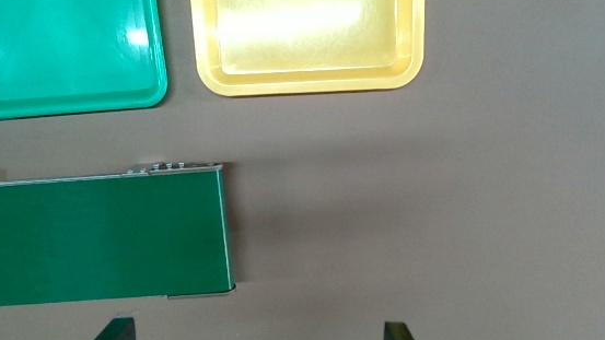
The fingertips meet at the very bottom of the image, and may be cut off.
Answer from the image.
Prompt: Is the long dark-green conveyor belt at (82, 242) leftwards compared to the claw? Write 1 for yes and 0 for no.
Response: 1

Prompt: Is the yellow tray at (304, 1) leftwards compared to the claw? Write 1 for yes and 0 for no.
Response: 0

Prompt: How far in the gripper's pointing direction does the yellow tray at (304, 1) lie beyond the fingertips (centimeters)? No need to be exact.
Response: 37 cm in the pointing direction.

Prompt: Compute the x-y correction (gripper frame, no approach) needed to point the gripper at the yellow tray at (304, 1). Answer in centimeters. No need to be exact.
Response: Aligning the claw with the yellow tray at (304, 1) in the gripper's frame takes 3 cm to the right and 23 cm up.

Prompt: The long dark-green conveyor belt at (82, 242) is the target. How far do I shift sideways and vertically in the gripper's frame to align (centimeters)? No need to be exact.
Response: It's 23 cm to the left and 5 cm down in the gripper's frame.

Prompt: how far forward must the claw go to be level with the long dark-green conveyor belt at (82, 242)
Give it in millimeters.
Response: Roughly 330 mm.

